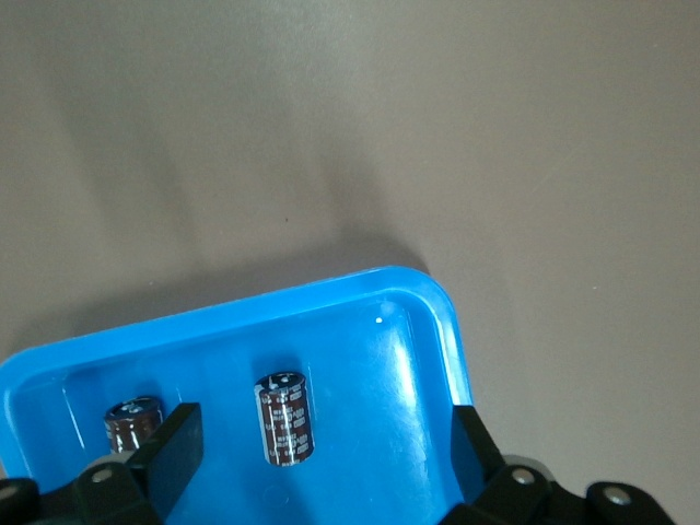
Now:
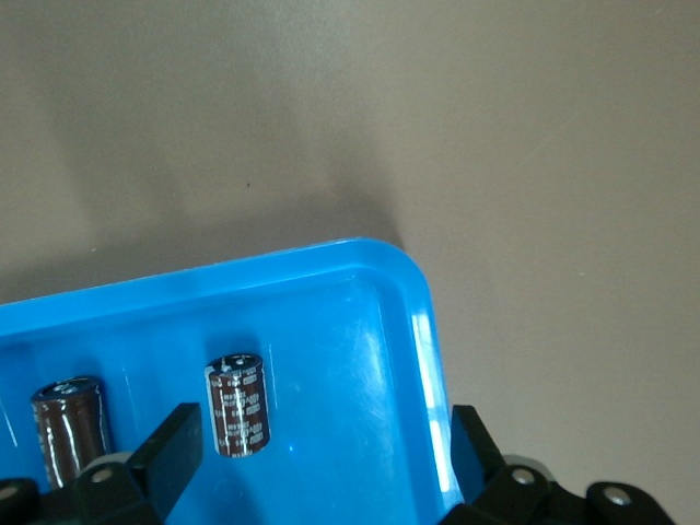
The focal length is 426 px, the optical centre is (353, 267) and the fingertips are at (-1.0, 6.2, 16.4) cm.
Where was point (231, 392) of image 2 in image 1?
[279, 407]
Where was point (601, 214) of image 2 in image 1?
[611, 231]
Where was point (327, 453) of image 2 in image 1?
[365, 460]
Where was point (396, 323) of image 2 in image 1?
[424, 340]
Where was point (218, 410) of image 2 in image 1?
[267, 423]
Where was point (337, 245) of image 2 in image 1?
[368, 274]
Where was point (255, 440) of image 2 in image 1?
[301, 450]
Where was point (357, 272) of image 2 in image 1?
[387, 296]
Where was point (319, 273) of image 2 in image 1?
[353, 300]
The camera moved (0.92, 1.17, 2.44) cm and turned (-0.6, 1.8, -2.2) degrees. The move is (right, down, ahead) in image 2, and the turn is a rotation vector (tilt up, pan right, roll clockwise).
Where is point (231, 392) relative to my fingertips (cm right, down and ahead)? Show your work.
In image 1: (279, 407)
Lens distortion: small
Without the rotation = (279, 407) rotated by (0.6, -1.8, 2.2) degrees = (260, 400)
Disparity in x = 260 - 231 = 29 px
Pixels from centre = 260 - 353 = -93 px
Depth = (focal length × move right - pixels from centre × move ahead) / disparity = (426 × 0.92 - (-93) × 2.44) / 29 = (391.92 - (-226.92)) / 29 = 618.84 / 29 = 21.3 cm
Right of the camera = (x - centre x) × depth / focal length = (231 - 353) × 21.3 / 426 = -6.1 cm
Down from the camera = (y - centre y) × depth / focal length = (392 - 267) × 21.3 / 426 = 6.2 cm
From the fingertips = (right, down, depth) - fingertips = (-6.1, 6.2, 21.3) - (-1.0, 6.2, 16.4) = (-5.1, 0.0, 4.9) cm
Would the fingertips close on that exact spot? no
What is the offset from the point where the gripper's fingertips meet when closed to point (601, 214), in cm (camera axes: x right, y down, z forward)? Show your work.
In image 1: (611, 231)
Lens distortion: small
Without the rotation = (611, 231) rotated by (0.6, -1.8, 2.2) degrees = (594, 237)
Disparity in y = 237 - 214 = 23 px
Pixels from centre = 237 - 267 = -30 px
Depth = (focal length × move down - pixels from centre × move ahead) / disparity = (426 × 1.17 - (-30) × 2.44) / 23 = (498.42 - (-73.2)) / 23 = 571.62 / 23 = 24.9 cm
Right of the camera ≈ 14.7 cm
Down from the camera ≈ -3.1 cm
From the fingertips = (right, down, depth) - fingertips = (14.7, -3.1, 24.9) - (-1.0, 6.2, 16.4) = (15.7, -9.3, 8.5) cm
Would the fingertips close on that exact spot? no
